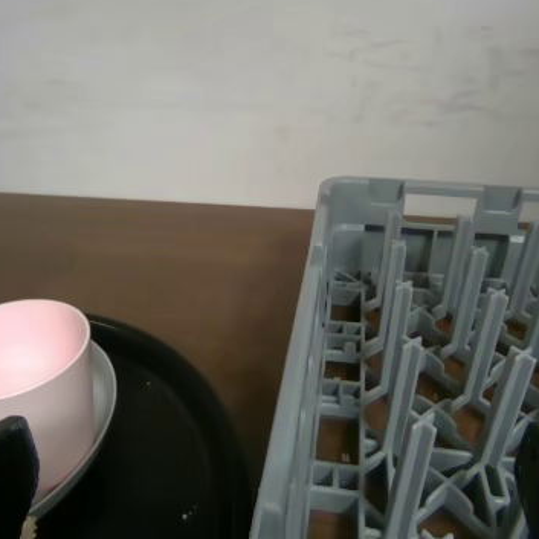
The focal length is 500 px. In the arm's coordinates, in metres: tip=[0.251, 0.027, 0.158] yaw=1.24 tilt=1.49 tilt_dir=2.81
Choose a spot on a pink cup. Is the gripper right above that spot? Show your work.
Pink cup: at (6, 362)
Going straight down, the gripper lands: below the picture
Error right in the picture ≈ -0.148 m
Error up in the picture ≈ 0.147 m
Picture right, in the arm's axes = (cos(yaw), sin(yaw)) = (cos(1.24), sin(1.24)) = (0.325, 0.946)
Picture up, in the arm's axes = (-sin(yaw), cos(yaw)) = (-0.946, 0.325)
Move = error right · picture right + error up · picture up = -0.148 · (0.325, 0.946) + 0.147 · (-0.946, 0.325) = (-0.187, -0.092) m
Goal = tip + move = (0.251, 0.027) + (-0.187, -0.092) = (0.064, -0.065) m
Length of the move = √((-0.187)² + (-0.092)²) = 0.208 m
Lined up (within 0.02 m)? 0.208 ≥ 0.02, so no
